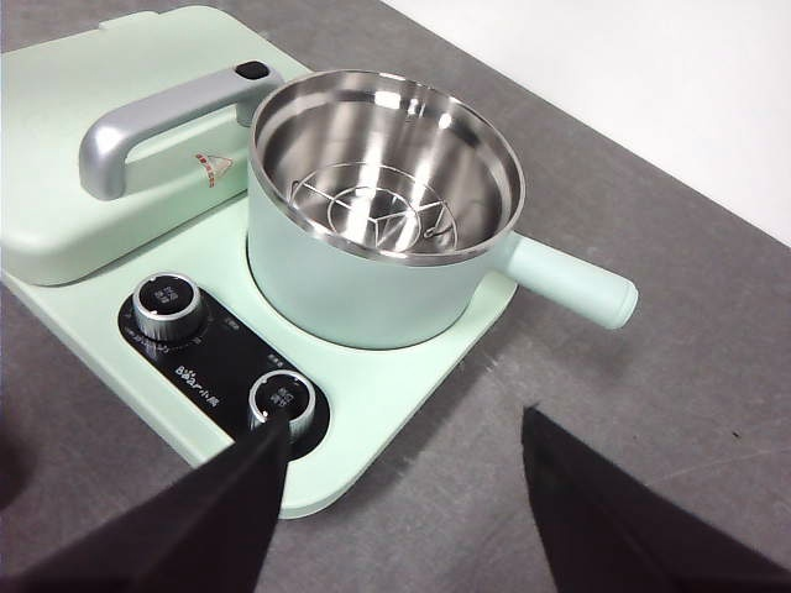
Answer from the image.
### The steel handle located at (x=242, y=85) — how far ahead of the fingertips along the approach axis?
26.0 cm.

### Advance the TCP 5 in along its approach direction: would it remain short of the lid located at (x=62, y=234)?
Yep.

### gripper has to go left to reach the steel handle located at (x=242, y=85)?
Yep.

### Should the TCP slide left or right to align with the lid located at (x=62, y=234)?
Left.

